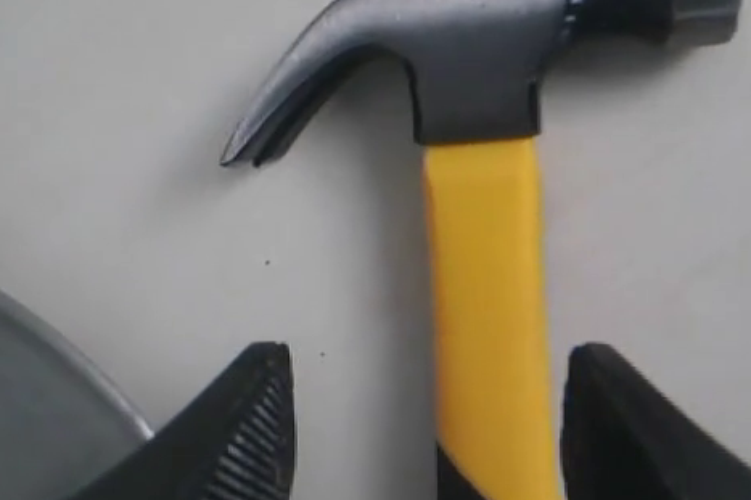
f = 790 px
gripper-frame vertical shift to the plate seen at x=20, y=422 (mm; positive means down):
+62
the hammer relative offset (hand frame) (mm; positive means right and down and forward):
(+11, -47, +57)
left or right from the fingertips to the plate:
left
